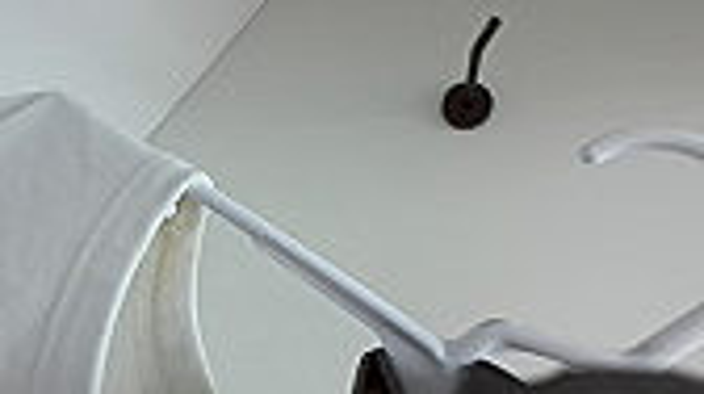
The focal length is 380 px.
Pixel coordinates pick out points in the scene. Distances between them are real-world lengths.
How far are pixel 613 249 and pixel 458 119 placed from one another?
171 millimetres

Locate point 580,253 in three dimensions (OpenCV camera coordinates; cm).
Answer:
(19.5, 3.9, 31.3)

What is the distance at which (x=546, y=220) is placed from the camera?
322 millimetres

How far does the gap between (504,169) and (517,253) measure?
0.247 ft

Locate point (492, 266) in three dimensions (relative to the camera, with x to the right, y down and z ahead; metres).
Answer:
(0.126, 0.051, 0.326)

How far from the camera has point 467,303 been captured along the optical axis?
32.8 centimetres

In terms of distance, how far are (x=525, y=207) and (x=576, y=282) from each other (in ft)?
0.241

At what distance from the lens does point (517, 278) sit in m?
0.320

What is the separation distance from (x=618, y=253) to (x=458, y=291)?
0.433 feet

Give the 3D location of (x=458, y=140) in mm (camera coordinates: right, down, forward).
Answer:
(105, -63, 352)

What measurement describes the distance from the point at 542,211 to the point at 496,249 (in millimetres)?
51

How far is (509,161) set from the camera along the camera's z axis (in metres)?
0.338

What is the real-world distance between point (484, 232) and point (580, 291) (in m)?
0.089

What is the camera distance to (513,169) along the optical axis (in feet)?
1.101

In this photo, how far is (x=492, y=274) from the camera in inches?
12.81

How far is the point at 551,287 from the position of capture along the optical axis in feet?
1.031

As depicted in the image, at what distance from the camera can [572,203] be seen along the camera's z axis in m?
0.320

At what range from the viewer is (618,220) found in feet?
1.022
